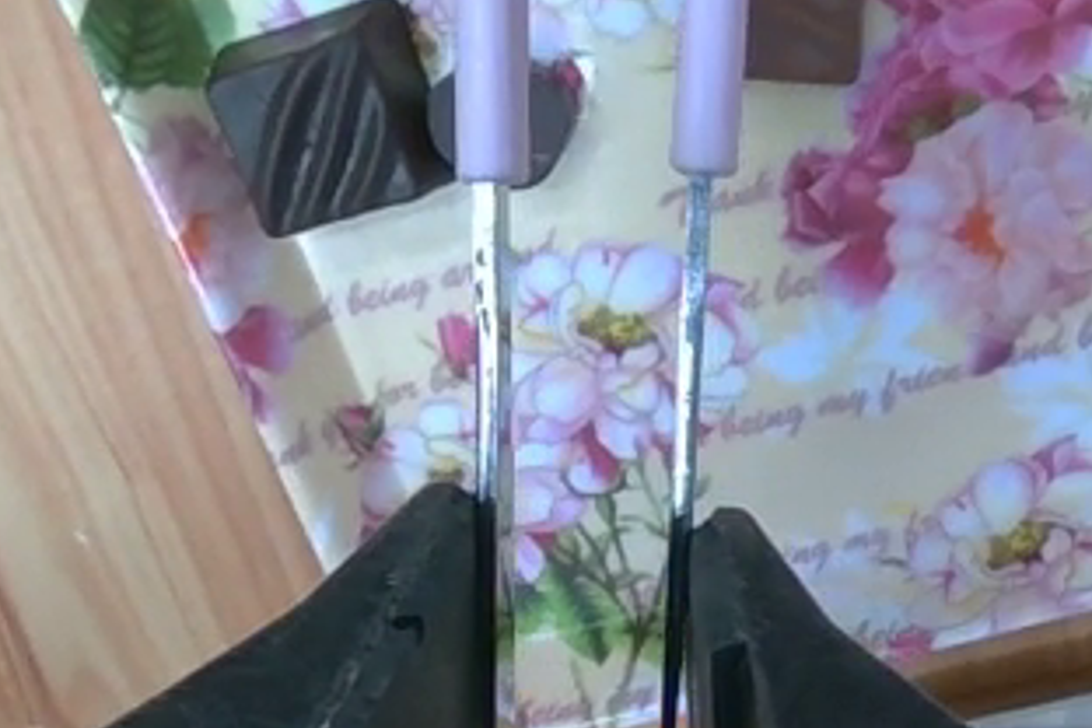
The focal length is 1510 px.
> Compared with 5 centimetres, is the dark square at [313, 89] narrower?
yes
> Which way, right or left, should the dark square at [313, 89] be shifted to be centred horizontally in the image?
right
